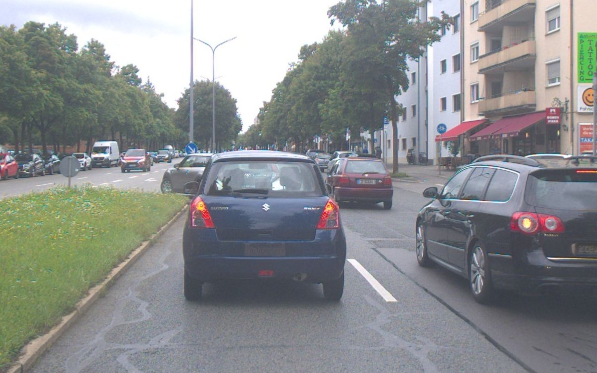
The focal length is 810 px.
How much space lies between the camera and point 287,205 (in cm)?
788

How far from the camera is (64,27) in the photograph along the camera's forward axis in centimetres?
6811

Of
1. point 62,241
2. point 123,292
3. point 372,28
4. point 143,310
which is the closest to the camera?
point 143,310

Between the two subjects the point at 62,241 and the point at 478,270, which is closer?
the point at 478,270

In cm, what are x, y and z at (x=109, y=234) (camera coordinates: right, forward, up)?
(-262, 1112, -64)

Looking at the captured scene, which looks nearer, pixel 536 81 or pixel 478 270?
pixel 478 270

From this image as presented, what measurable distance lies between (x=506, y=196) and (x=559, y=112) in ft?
120

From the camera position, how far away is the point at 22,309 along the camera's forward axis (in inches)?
256

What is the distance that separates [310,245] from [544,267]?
7.02 feet

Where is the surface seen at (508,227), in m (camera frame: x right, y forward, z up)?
(1.93, 7.55, -0.36)

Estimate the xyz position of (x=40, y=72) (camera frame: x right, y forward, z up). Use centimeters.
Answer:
(-1935, 5939, 814)

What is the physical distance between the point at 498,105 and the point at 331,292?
44957 mm

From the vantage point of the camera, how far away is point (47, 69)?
59945 mm

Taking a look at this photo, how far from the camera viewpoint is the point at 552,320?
7.44 meters

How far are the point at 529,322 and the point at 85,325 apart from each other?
12.9ft

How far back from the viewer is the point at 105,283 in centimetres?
846

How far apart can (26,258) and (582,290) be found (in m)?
6.03

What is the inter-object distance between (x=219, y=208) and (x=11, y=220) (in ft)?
23.9

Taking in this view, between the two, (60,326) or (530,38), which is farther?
(530,38)

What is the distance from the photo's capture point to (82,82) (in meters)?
71.5

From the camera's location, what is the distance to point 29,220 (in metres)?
13.8

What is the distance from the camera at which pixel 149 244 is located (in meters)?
12.4

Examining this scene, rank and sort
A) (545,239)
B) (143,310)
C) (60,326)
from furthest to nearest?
(143,310) → (545,239) → (60,326)
